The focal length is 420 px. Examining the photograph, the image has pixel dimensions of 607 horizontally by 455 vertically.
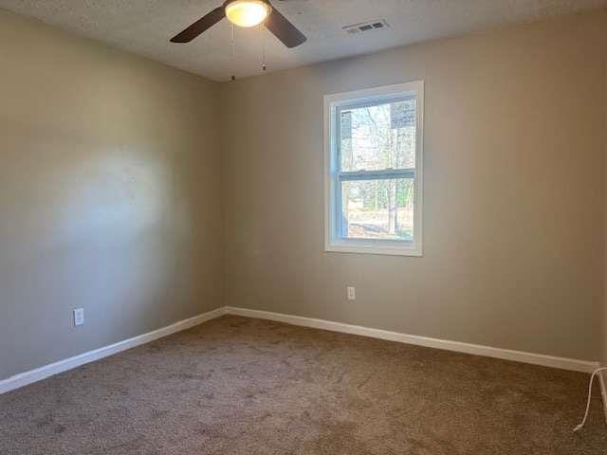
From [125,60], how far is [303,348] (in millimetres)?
2828

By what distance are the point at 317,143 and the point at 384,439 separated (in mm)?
2621

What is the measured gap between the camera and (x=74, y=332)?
3203mm

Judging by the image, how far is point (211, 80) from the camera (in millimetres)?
4387

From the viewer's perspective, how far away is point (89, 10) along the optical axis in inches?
110

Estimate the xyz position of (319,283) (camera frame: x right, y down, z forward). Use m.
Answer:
(0.15, 0.54, 4.05)

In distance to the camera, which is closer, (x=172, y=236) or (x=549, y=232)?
(x=549, y=232)

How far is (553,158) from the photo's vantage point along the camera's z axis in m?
3.00

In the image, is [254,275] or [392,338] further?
[254,275]

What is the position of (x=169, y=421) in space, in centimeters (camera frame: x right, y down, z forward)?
(-75, 108, 236)

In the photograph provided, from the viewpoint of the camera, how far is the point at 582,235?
9.66 feet

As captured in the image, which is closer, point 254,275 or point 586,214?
point 586,214

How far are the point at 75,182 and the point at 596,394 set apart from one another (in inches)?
151

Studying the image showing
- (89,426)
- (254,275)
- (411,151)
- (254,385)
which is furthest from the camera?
(254,275)

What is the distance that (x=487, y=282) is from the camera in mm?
3281

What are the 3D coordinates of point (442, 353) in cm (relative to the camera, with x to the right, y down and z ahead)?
(111, 101, 338)

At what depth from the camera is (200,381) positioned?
2.89 metres

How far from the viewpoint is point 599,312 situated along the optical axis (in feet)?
9.55

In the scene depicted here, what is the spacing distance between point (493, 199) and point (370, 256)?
112cm

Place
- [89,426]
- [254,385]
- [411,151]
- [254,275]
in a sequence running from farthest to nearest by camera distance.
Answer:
[254,275]
[411,151]
[254,385]
[89,426]

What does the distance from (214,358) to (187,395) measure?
2.10ft

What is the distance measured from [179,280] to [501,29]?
11.4 ft

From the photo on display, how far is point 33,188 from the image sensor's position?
2.94 metres
